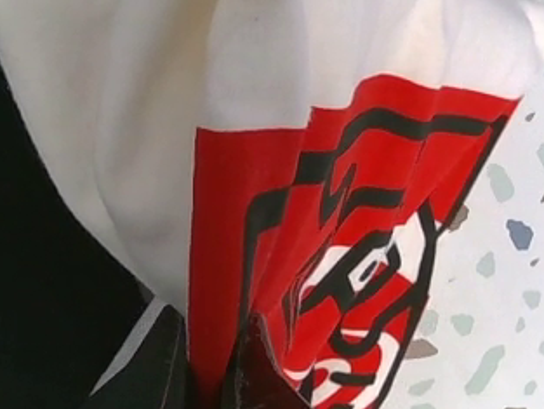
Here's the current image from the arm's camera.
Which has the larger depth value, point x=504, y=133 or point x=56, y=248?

point x=504, y=133

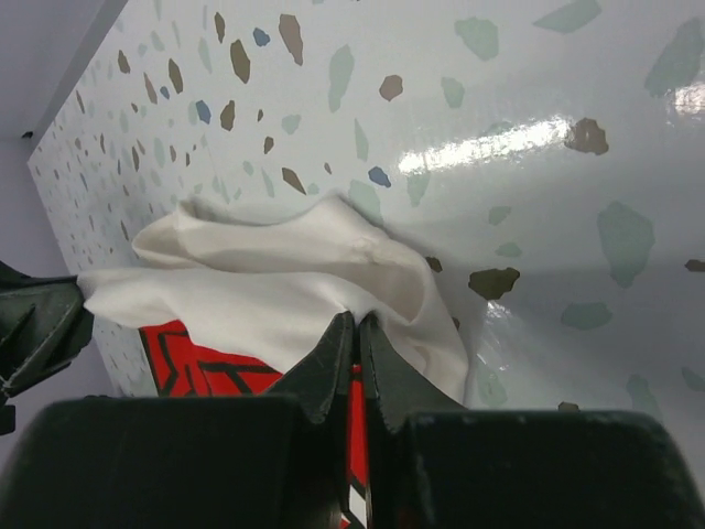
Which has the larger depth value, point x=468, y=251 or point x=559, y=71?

point x=468, y=251

